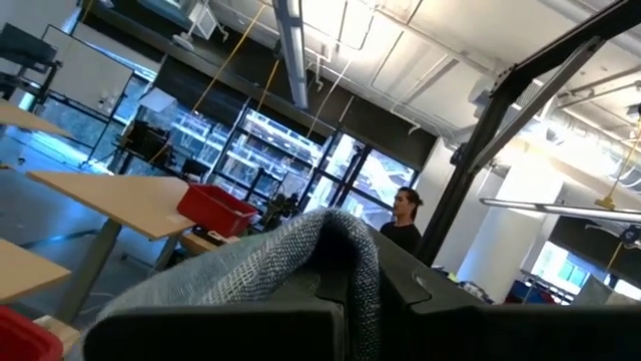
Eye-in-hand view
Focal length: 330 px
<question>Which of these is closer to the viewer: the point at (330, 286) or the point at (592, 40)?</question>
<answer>The point at (330, 286)</answer>
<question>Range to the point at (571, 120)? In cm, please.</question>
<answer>287 cm</answer>
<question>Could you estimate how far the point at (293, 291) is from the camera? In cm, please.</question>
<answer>6 cm</answer>
